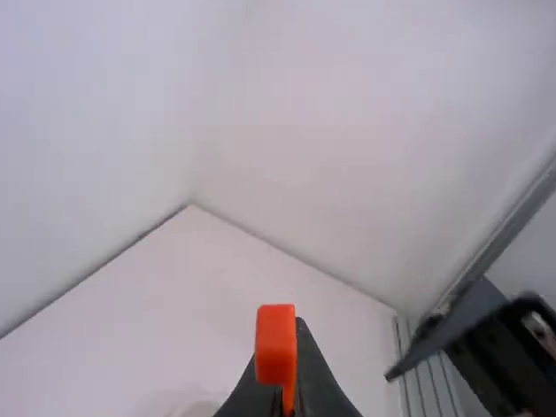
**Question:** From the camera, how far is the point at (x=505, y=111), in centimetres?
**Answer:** Estimated at 77.9 cm.

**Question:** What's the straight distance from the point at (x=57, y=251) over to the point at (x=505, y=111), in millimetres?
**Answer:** Around 950 mm, point to point.

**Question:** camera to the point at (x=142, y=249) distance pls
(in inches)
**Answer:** Looks like 31.0 in.

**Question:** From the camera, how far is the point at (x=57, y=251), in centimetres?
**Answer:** 55.8 cm, roughly.

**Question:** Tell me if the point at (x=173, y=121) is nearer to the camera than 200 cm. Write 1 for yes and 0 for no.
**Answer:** 1

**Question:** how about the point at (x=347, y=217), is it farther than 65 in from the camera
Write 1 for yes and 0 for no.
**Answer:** 0

